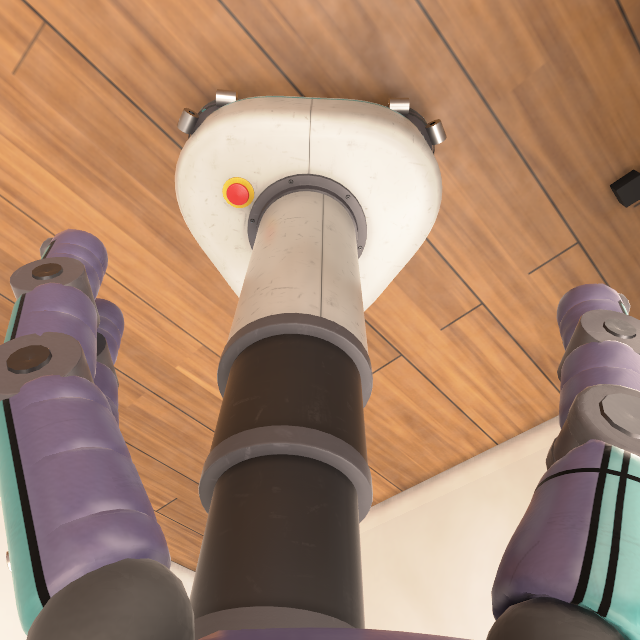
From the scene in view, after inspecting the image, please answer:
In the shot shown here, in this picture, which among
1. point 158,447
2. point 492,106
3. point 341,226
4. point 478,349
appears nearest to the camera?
point 341,226

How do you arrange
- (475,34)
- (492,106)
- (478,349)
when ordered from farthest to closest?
1. (478,349)
2. (492,106)
3. (475,34)

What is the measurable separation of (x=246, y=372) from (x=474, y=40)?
0.742m

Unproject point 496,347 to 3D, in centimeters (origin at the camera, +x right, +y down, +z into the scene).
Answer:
(45.2, 7.0, 120.9)

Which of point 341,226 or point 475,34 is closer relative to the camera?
point 341,226

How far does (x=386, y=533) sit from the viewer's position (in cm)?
151.7

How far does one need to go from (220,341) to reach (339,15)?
2.495 ft

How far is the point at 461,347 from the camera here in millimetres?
1211

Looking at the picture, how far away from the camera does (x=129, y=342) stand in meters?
1.217

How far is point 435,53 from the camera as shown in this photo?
2.702 ft

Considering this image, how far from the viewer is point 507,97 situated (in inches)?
33.99

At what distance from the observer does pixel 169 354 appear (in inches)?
48.77

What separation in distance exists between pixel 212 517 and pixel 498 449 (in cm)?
128.4

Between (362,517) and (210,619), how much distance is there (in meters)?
0.154

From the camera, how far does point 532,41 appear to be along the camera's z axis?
0.811 m

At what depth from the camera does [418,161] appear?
2.228 feet

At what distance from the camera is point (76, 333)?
0.064 m

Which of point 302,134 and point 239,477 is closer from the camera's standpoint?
point 239,477

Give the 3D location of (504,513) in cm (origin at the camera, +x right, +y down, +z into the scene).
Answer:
(50.1, 52.6, 128.3)

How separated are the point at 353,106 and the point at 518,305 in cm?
67.5

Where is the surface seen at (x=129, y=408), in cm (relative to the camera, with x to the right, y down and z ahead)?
(-55.0, 25.5, 136.1)

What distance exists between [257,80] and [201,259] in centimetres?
39.9

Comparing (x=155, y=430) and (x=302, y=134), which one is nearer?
(x=302, y=134)
